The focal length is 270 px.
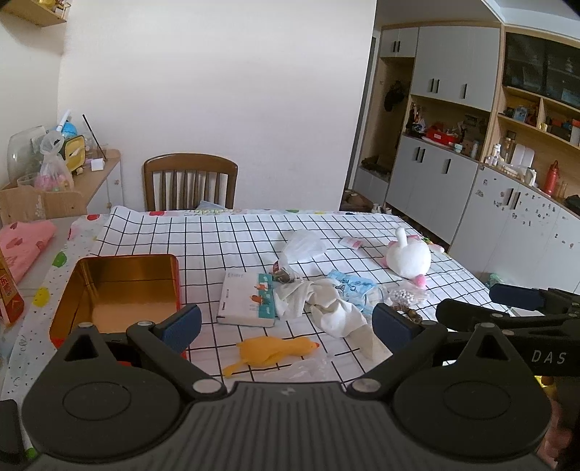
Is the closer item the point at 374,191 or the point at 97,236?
the point at 97,236

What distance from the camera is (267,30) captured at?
40.25 inches

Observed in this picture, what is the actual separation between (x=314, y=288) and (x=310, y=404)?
41.1cm

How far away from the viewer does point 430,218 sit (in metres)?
2.349

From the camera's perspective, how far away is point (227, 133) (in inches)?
48.74

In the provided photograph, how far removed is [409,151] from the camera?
248.4 centimetres

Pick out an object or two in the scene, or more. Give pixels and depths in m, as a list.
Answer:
- yellow duck [276, 350]: 0.332 m
- checked table [218, 236]: 0.610 m
- tin box [120, 290]: 0.400 m
- white plush unicorn [409, 258]: 0.535 m

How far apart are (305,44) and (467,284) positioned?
1297 millimetres

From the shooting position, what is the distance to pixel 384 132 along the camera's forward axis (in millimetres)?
3095

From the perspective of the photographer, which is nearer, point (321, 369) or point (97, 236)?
point (321, 369)

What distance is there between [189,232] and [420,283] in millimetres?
532

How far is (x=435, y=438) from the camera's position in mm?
35

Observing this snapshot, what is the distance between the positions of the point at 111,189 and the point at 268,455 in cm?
115.3

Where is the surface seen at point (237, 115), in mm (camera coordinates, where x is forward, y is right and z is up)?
(1210, -242, 614)

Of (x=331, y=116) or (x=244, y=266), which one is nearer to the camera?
(x=244, y=266)

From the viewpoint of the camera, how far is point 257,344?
32.5cm

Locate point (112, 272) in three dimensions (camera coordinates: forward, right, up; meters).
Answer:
(0.392, -0.298, -0.053)

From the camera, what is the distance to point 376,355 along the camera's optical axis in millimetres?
360
